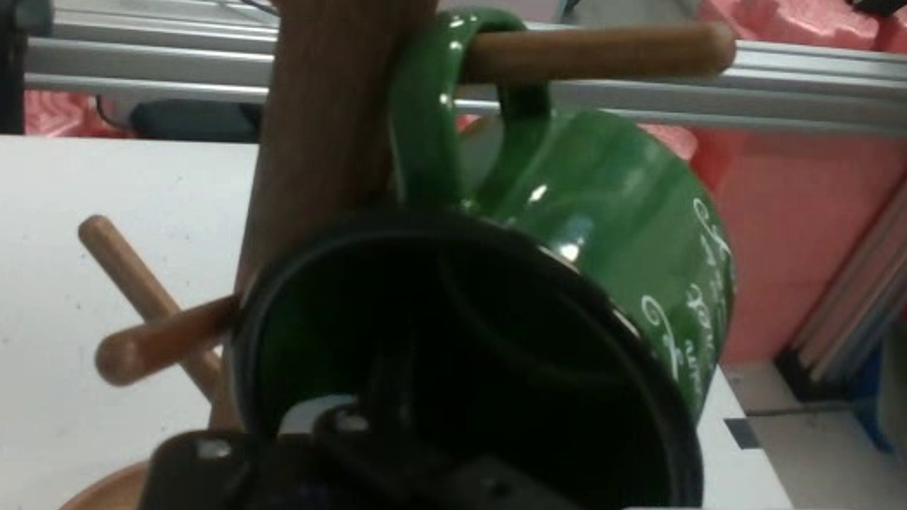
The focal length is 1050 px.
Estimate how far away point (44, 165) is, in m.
0.540
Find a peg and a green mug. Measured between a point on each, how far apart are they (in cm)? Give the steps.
Peg: at (606, 54), depth ~ 17.9 cm
Green mug: at (606, 226), depth ~ 18.9 cm
Offset in the image plane ~ 3.0 cm
Depth offset = 18.9 - 17.9 = 1.0 cm
Total distance = sqrt(offset in the image plane**2 + depth offset**2) = sqrt(3.0**2 + 1.0**2) = 3.2 cm
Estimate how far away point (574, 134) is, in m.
0.216
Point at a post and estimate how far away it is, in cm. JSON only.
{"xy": [345, 37], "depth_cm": 19.5}
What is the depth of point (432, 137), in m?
0.182
